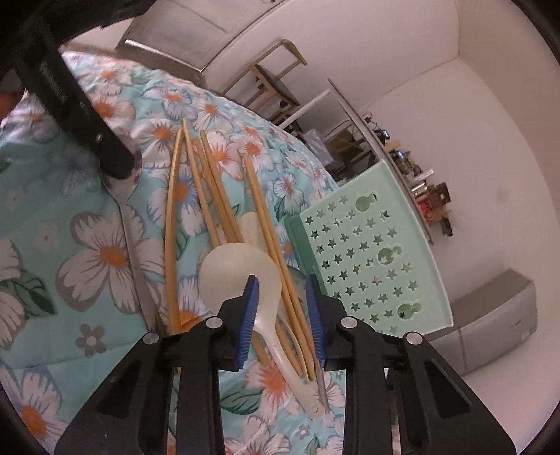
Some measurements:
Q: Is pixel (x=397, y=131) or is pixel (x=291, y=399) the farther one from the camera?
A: pixel (x=397, y=131)
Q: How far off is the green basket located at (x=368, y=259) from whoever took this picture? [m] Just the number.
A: 0.213
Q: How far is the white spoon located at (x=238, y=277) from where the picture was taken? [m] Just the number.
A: 0.138
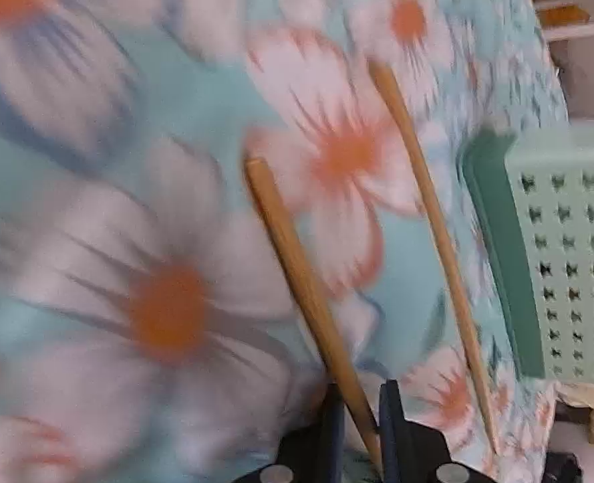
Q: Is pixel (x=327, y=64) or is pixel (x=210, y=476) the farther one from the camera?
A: pixel (x=327, y=64)
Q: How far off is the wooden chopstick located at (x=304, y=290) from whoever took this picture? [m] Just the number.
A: 0.097
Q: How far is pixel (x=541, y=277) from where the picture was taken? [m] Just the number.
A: 0.212
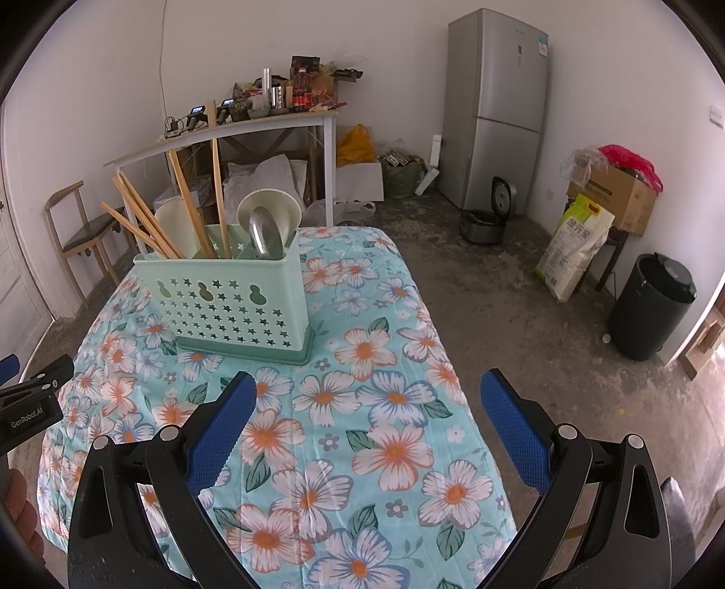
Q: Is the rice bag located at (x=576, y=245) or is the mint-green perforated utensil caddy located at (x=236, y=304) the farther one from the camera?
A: rice bag
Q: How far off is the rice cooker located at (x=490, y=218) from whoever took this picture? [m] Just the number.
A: 1.589
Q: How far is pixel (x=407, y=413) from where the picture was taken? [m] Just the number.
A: 0.253
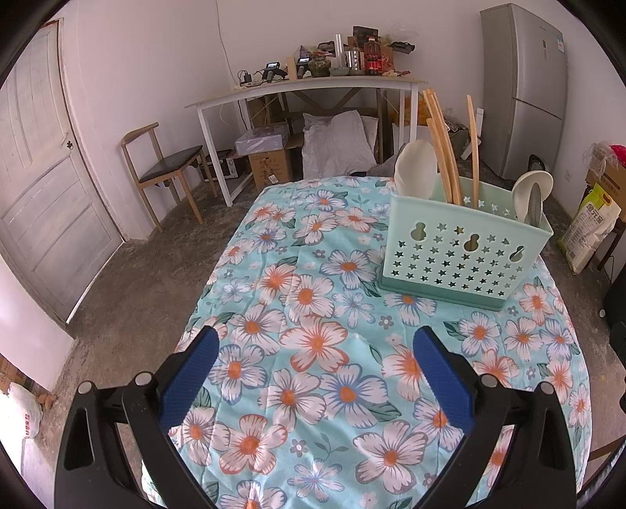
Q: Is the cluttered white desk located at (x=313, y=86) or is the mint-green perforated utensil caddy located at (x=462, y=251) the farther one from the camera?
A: cluttered white desk
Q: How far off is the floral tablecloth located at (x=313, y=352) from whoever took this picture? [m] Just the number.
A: 0.247
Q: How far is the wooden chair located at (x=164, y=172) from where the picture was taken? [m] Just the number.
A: 1.134
